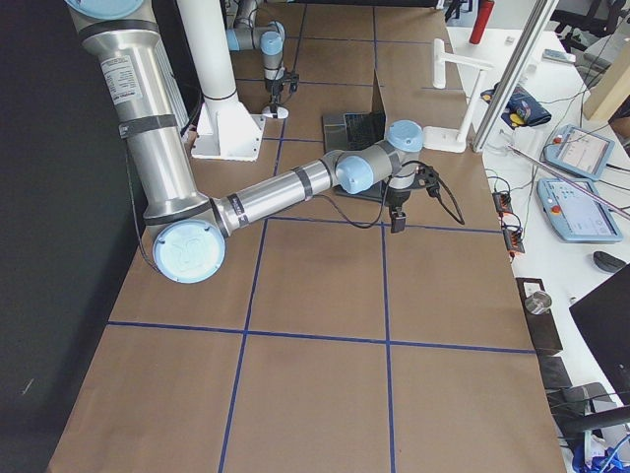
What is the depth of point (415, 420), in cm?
89.6
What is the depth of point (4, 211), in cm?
75.1
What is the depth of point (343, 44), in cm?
190.1
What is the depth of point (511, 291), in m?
1.095
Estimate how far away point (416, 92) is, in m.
1.679
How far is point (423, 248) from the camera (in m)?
1.185
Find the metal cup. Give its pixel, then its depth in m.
(539, 302), 1.088 m
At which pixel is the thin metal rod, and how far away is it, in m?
(549, 168), 1.515 m
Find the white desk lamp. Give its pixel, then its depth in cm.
(435, 139), 145.0 cm
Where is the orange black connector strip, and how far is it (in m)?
(514, 237), 1.284 m
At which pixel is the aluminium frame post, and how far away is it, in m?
(534, 33), 1.055 m
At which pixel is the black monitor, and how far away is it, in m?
(601, 317), 0.904 m
